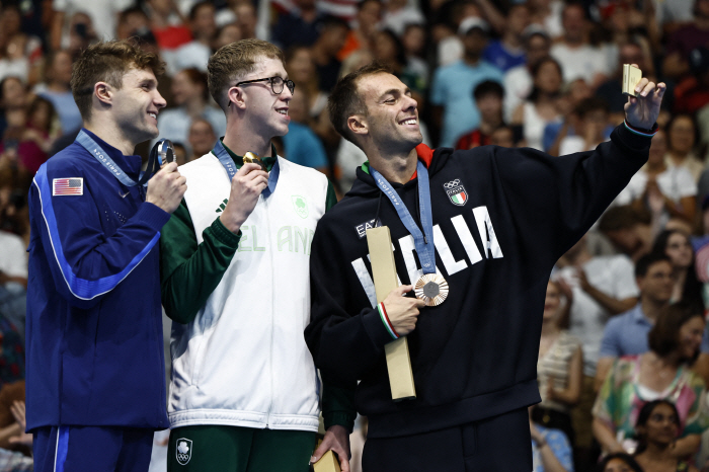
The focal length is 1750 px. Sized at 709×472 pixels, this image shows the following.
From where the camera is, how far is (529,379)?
285 inches

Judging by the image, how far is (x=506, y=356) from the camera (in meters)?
7.18

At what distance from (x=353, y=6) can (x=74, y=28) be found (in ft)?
12.9

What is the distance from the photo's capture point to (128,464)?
22.8 feet

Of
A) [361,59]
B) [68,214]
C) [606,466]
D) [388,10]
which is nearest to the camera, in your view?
[68,214]

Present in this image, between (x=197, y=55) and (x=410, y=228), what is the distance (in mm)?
12448

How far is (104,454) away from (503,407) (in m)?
1.60

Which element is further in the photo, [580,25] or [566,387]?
[580,25]

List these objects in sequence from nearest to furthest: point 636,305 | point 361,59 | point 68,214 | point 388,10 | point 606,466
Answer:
1. point 68,214
2. point 606,466
3. point 636,305
4. point 361,59
5. point 388,10

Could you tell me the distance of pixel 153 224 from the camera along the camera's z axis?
6.85 metres

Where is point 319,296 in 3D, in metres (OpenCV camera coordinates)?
(-0.15, 0.26, 7.62)

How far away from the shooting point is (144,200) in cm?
763

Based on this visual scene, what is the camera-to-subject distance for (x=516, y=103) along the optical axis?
1936cm

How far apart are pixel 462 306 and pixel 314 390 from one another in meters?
0.79

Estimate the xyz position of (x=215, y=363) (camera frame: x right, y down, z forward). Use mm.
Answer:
(-580, 530, 7270)

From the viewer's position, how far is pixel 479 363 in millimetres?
7160

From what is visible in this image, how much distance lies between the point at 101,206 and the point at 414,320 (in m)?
1.36

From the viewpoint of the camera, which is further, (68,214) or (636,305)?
(636,305)

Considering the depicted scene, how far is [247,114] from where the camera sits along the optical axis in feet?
26.4

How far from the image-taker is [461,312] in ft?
23.8

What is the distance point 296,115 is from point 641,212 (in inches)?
150

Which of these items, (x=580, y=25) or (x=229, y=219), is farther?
(x=580, y=25)

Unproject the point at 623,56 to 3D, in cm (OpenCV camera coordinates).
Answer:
(301, -202, 1956)
